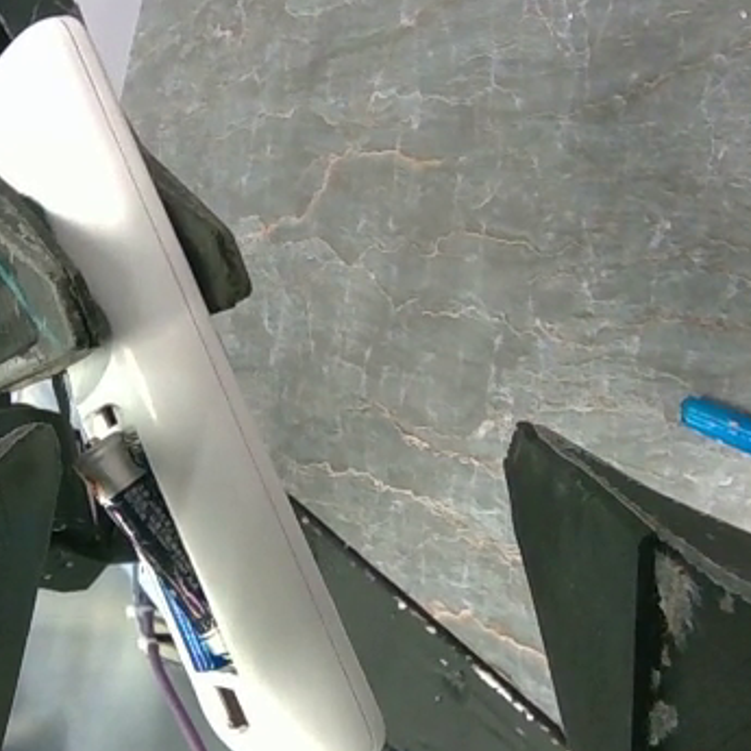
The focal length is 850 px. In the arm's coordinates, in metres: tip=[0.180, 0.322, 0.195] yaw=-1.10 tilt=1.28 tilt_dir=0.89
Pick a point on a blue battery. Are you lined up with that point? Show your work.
Blue battery: at (710, 416)
Where the gripper would land if lowered straight down: (279, 445)
Error right in the image ≈ -0.011 m (as if seen from straight overhead; perspective puts the point's pixel right of the landing spot)
Error up in the image ≈ 0.013 m
Image right, in the arm's axes = (cos(yaw), sin(yaw)) = (cos(-1.10), sin(-1.10)) = (0.454, -0.891)
Image up, in the arm's axes = (-sin(yaw), cos(yaw)) = (0.891, 0.454)
Move = error right × image right + error up × image up = -0.011 × (0.454, -0.891) + 0.013 × (0.891, 0.454) = (0.007, 0.016) m
Goal = tip + move = (0.180, 0.322) + (0.007, 0.016) = (0.187, 0.338) m
Length of the move = √(0.007² + 0.016²) = 0.017 m
Lined up (within 0.02 m)? 0.017 < 0.02, so yes
